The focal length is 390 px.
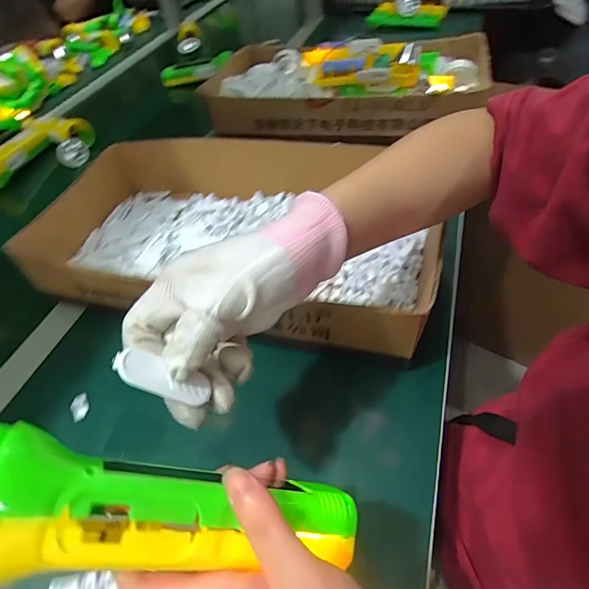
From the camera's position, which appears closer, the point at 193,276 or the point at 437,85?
the point at 193,276

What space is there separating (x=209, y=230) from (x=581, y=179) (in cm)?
36.4

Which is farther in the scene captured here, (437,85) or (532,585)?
(437,85)

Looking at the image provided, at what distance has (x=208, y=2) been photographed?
4.899ft

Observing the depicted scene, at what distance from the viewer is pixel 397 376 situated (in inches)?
14.18

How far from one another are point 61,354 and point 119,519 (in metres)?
0.314

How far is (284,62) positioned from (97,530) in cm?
74.4

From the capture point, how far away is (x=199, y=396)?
0.658 ft

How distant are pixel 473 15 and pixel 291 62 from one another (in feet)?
2.285

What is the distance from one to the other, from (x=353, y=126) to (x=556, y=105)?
36.2 cm

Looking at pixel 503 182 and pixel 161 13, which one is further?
pixel 161 13

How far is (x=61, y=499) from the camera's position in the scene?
14.2 centimetres

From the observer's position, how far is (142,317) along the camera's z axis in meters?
0.208

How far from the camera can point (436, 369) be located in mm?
358

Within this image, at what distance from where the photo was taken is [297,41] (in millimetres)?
1217

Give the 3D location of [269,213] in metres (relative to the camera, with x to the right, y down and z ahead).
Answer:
(-0.032, -0.101, 0.492)

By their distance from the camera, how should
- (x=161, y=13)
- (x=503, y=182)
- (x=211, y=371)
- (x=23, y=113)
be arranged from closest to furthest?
(x=211, y=371)
(x=503, y=182)
(x=23, y=113)
(x=161, y=13)

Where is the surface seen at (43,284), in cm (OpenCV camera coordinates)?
(-27.1, -1.1, 42.5)

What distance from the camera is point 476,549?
1.075ft

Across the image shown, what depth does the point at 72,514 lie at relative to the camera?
0.143 metres

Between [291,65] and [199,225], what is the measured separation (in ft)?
1.299

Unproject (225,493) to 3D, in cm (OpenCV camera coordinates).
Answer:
(-2.9, 8.4, 16.6)

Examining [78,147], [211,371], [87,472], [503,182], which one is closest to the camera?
[87,472]
